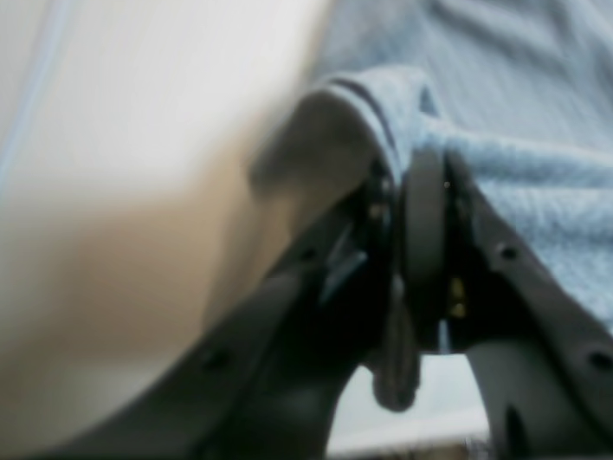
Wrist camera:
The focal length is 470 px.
### Would the spot at pixel (294, 4) be farther from the viewpoint than the spot at pixel (366, 245)?
[A] Yes
[B] No
[A] Yes

### Tell me the depth offset from the spot at pixel (578, 387) to the spot at pixel (57, 369).
[A] 396 millimetres
[B] 182 millimetres
[B] 182 millimetres

### Under 100 millimetres from the camera, the spot at pixel (152, 28)?
[A] No
[B] Yes
[A] No

### If you measured straight from the spot at pixel (294, 4) to the spot at pixel (578, 387) with a ruler, what would you get?
[A] 249 millimetres
[B] 128 millimetres
[A] 249 millimetres

### How far away does the spot at pixel (184, 123) sit from the point where this was shot?
[A] 143 millimetres
[B] 247 millimetres
[B] 247 millimetres

